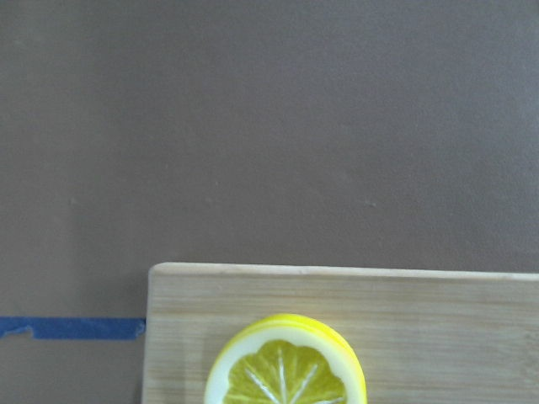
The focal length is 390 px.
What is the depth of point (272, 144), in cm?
18.6
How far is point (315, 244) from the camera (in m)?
0.181
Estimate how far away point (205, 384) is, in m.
0.161
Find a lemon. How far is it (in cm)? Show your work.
Pixel: (285, 359)
Edge pixels: (216, 358), (356, 358)
Apparent span = 356 - 216 = 140 px
Actual span ≈ 5.2 cm
Depth = focal length * actual span / apparent span = 390 * 5.2 / 140 = 14.5 cm
